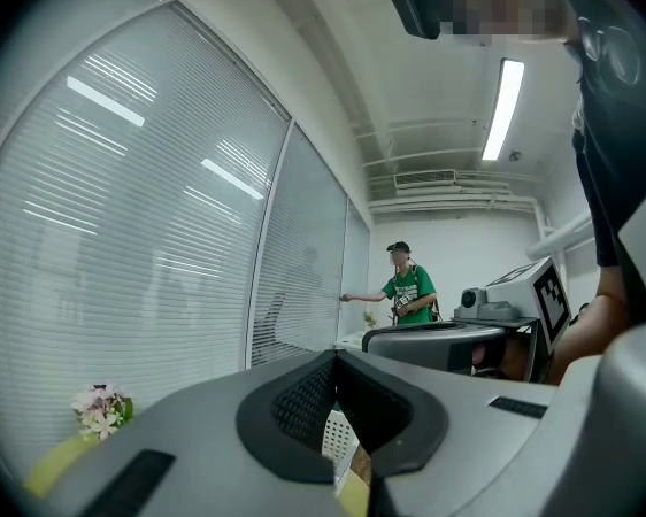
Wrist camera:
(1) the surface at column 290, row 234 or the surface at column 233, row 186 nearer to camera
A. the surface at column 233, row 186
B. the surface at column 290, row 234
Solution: A
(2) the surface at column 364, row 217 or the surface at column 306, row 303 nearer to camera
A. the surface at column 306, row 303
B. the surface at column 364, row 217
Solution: A
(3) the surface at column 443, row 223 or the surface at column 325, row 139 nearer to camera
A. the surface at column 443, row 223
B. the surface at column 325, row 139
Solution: B
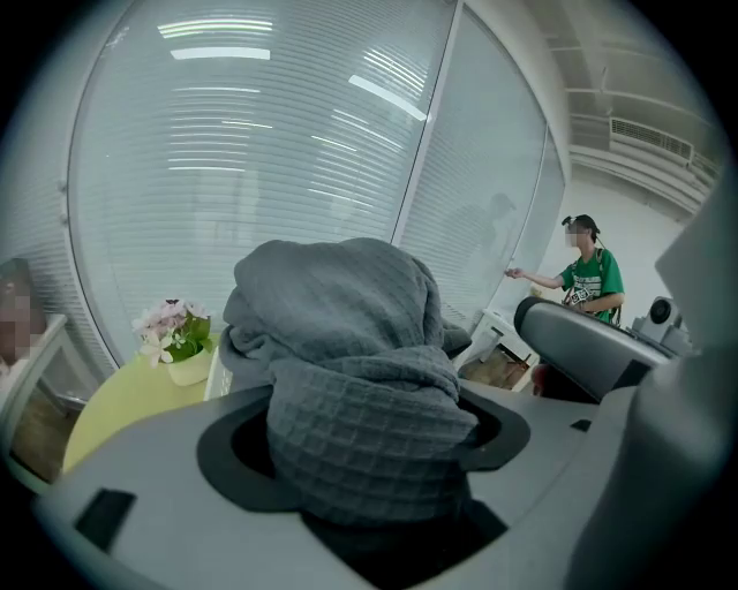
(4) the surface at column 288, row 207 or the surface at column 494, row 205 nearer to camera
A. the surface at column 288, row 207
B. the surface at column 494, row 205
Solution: A
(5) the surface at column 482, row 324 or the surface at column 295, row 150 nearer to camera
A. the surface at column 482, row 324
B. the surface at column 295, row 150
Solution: B
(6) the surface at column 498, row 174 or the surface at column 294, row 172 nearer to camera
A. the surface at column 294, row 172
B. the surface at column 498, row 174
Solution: A
